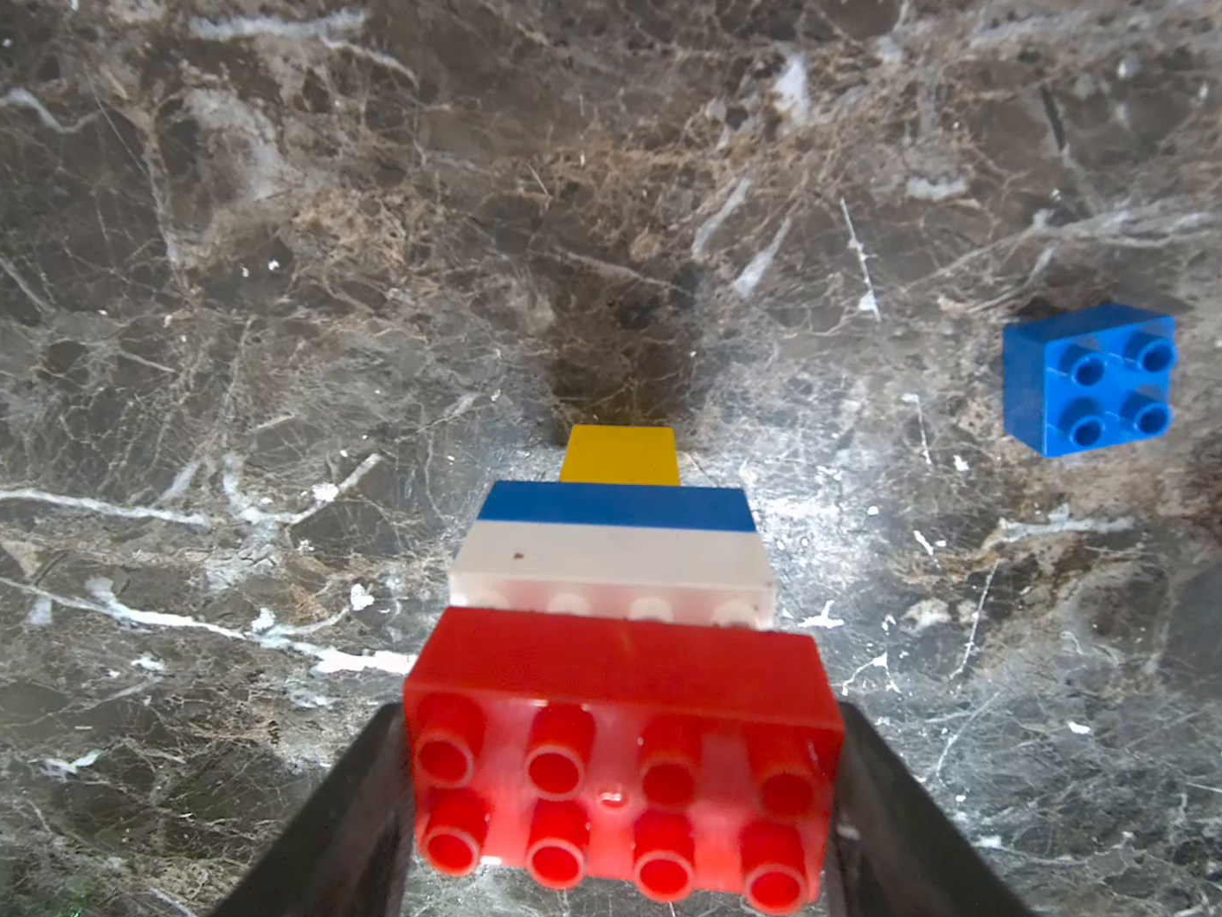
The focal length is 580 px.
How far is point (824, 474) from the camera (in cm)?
18.7
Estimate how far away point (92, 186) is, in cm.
16.8
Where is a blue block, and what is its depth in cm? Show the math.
Location: (1084, 363)
Opposite edges: (1078, 312), (1103, 446)
Apparent size = √((1103 − 1078)² + (446 − 312)²) = 136 px
Actual size ≈ 3.5 cm
Distance = focal length × actual size ÷ apparent size = 580 × 3.5 ÷ 136 = 14.9 cm
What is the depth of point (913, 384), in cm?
17.6
